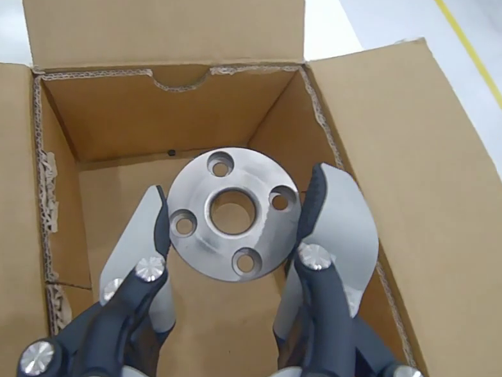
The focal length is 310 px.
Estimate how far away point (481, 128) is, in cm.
160.3
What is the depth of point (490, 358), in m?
0.209
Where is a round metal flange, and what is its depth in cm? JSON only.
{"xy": [254, 252], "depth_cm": 11.8}
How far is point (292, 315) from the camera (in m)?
0.088
